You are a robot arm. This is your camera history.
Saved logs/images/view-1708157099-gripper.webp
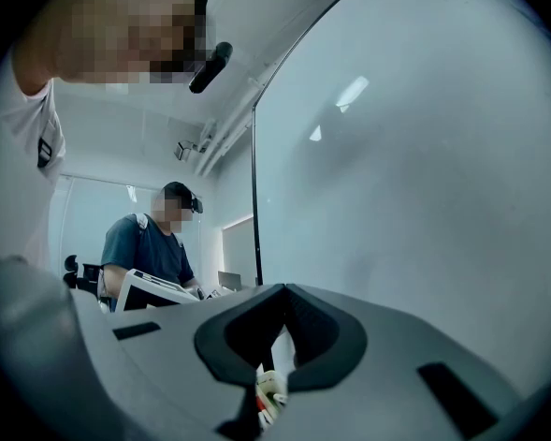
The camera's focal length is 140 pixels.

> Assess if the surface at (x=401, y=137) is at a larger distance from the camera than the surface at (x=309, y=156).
Nope.
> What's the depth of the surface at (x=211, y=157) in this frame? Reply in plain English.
Roughly 2.2 m.
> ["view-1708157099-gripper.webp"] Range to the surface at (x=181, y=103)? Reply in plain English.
Roughly 1.7 m.
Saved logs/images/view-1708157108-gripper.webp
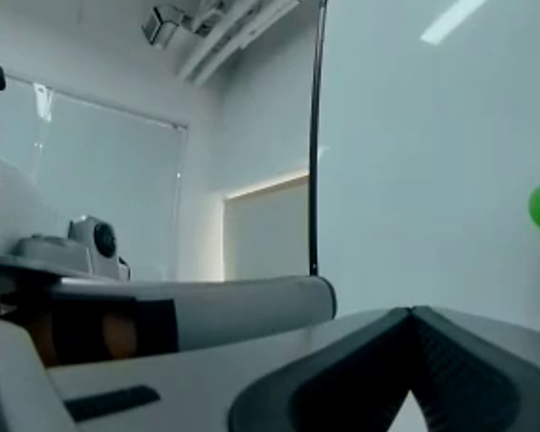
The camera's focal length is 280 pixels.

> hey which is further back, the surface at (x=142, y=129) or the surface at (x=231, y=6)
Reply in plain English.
The surface at (x=142, y=129) is further away.
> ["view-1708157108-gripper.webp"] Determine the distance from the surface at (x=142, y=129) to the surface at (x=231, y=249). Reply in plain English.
Around 1.3 m.
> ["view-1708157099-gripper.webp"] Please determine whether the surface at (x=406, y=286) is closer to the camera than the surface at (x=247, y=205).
Yep.
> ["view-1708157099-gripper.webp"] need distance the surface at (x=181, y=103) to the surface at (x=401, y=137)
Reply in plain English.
Around 3.0 m.
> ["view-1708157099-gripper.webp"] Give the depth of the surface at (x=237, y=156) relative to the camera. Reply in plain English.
Roughly 2.1 m.
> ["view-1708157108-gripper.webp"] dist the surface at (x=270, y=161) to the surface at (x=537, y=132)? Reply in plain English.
Close to 2.0 m.
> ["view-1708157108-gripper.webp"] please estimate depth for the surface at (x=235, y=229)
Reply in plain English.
Looks like 2.6 m.
